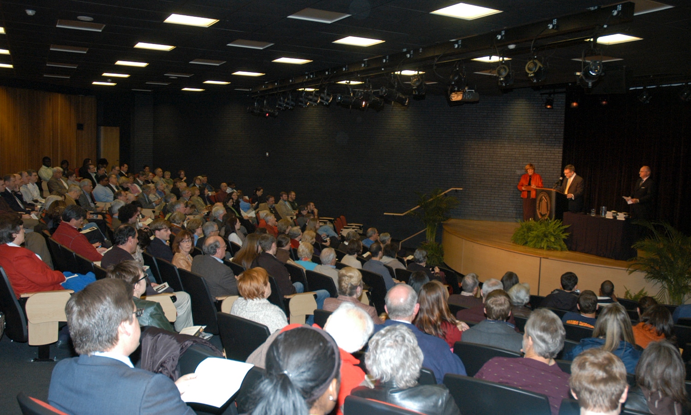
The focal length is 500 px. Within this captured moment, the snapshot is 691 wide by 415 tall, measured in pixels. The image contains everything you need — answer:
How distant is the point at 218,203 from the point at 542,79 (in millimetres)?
6102

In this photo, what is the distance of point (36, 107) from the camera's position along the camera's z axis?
14.8 m

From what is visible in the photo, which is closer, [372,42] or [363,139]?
[372,42]

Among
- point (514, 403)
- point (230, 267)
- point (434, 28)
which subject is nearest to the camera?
point (514, 403)

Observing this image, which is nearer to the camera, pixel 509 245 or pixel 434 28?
pixel 434 28

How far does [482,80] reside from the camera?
10.9m

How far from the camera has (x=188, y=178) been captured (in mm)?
16031

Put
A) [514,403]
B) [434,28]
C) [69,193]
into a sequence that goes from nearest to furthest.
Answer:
[514,403] < [434,28] < [69,193]

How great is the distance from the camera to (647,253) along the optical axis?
24.9ft

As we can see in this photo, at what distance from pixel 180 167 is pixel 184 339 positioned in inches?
576

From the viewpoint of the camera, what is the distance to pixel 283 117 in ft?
49.5

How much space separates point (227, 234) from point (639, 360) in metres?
5.97

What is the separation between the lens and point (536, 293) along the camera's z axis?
8.46m

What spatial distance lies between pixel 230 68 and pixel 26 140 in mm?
7770

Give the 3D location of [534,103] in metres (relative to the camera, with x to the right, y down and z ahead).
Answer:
(4.77, -2.61, 12.71)

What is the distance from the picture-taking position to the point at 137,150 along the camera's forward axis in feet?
52.9

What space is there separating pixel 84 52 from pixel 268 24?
470cm

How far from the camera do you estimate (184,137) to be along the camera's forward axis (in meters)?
16.0

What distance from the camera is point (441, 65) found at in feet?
26.3

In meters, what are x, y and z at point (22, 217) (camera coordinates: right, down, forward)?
(-4.75, 0.15, 7.41)

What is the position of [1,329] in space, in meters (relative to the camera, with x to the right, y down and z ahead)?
(-2.56, 0.91, 3.75)

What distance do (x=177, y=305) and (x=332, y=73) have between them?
6.62 metres

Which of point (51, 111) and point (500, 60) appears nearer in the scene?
point (500, 60)
